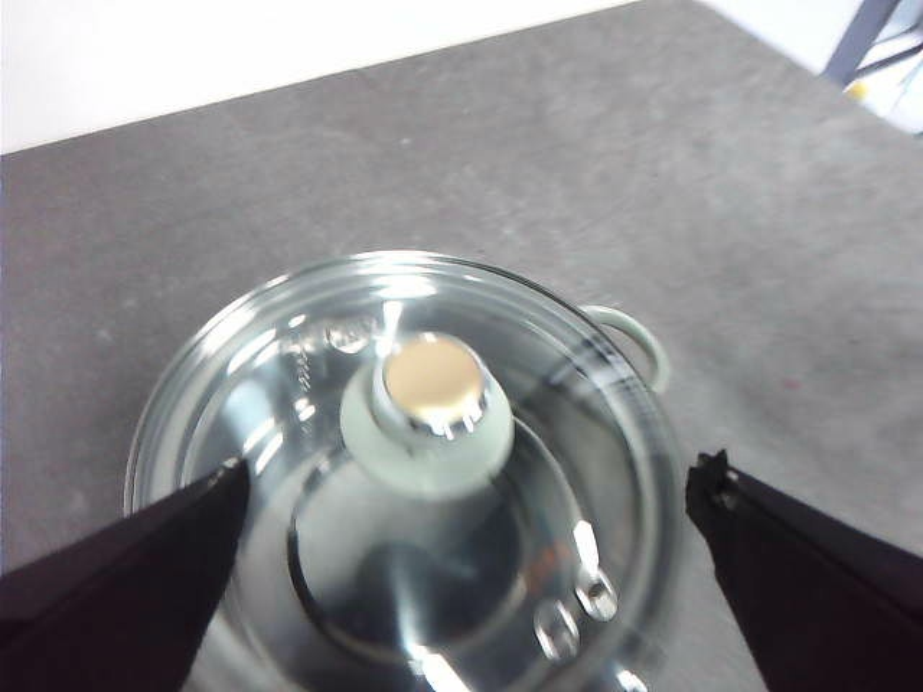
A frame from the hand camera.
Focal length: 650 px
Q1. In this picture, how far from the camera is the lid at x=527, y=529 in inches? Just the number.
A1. 14.8

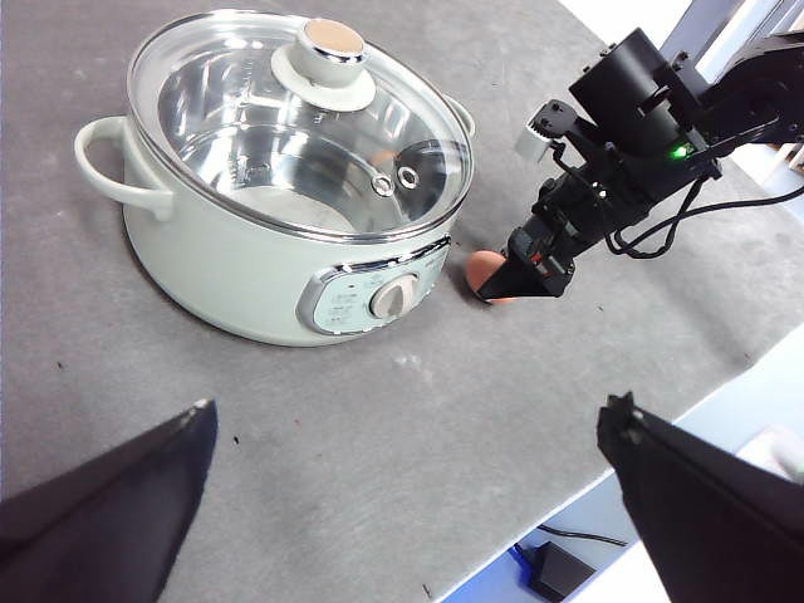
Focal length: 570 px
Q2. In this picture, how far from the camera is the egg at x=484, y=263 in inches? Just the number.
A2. 20.7

